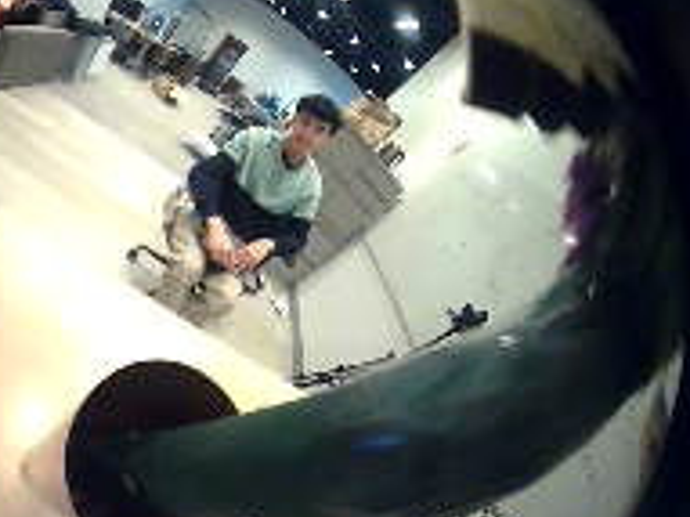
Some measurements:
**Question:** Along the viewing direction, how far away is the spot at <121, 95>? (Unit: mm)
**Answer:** 2393 mm

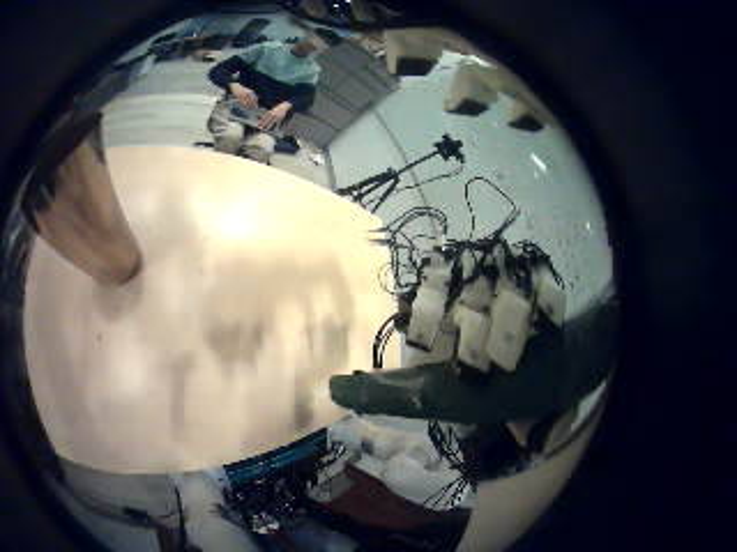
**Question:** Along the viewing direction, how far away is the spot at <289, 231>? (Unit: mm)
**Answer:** 441 mm

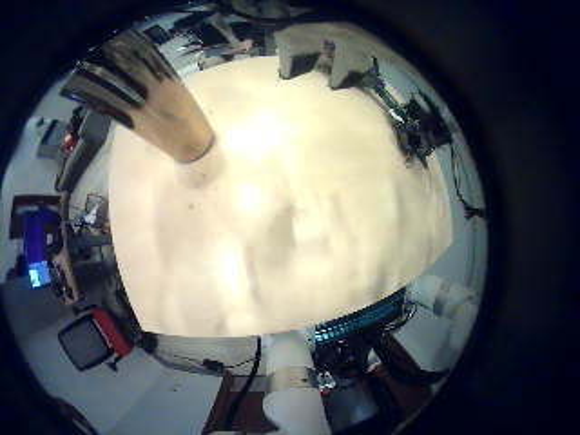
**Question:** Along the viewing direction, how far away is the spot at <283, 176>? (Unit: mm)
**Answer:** 220 mm

